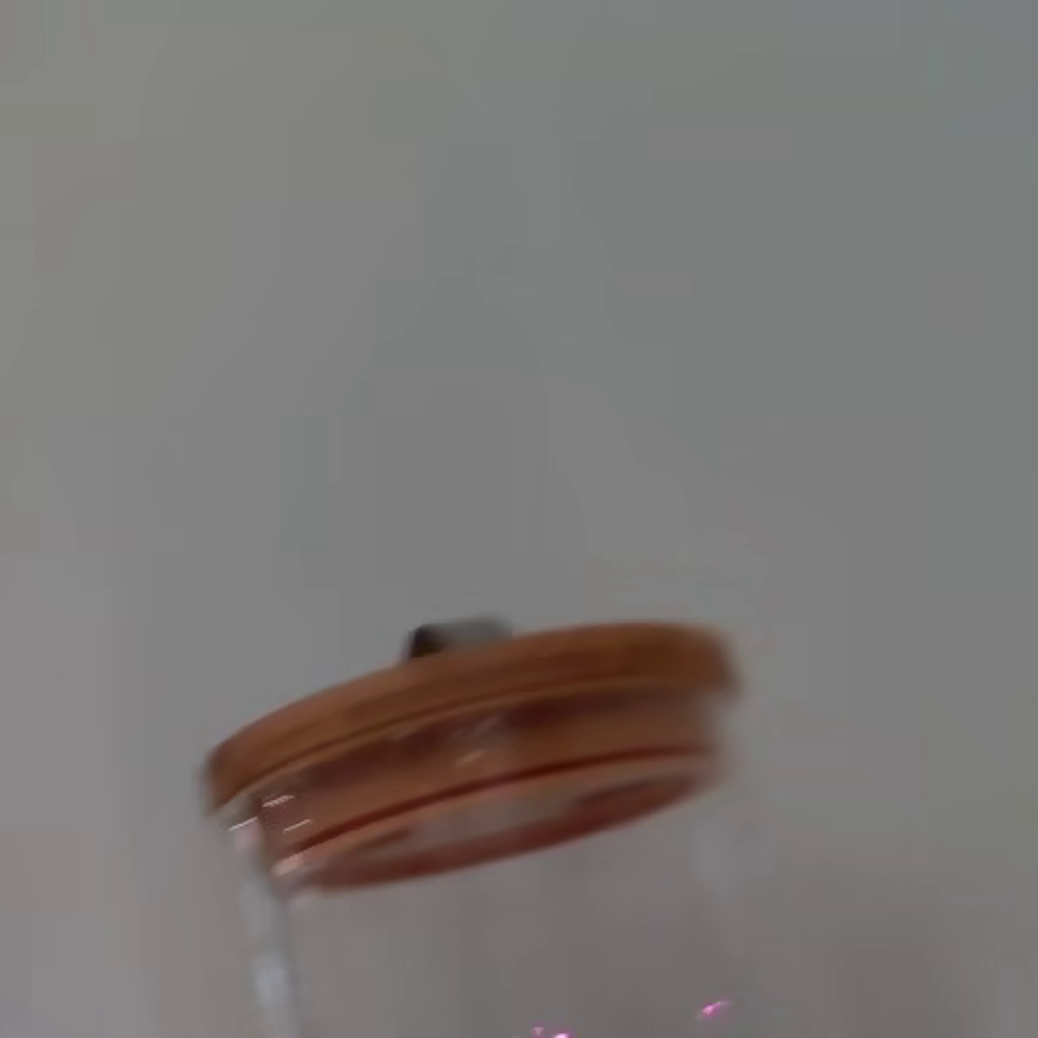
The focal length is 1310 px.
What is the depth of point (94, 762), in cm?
53.1
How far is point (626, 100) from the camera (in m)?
0.505
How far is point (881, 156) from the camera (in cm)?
46.6
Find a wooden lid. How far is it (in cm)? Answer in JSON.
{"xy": [563, 664], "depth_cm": 30.4}
